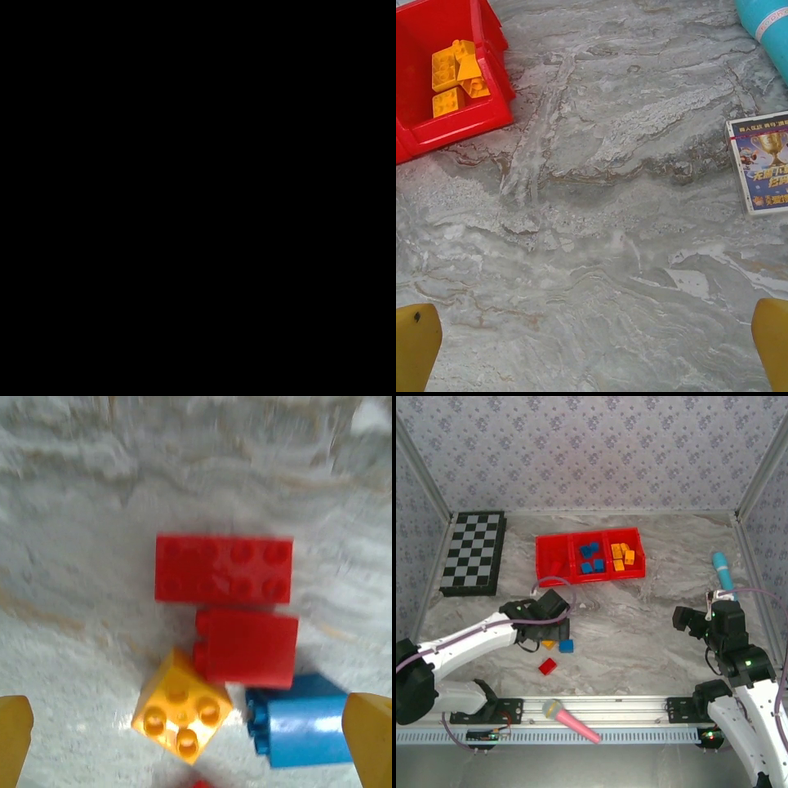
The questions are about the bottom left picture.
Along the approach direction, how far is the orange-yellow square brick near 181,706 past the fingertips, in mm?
27 millimeters.
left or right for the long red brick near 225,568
The long red brick near 225,568? right.
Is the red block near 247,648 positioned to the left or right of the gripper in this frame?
Pretty sure it's right.
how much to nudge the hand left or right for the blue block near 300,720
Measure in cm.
5.1 centimeters right to line up with the blue block near 300,720.
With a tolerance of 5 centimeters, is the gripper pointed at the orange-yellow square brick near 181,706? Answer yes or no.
yes
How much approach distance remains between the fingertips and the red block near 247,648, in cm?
4.5 centimeters from the fingertips.
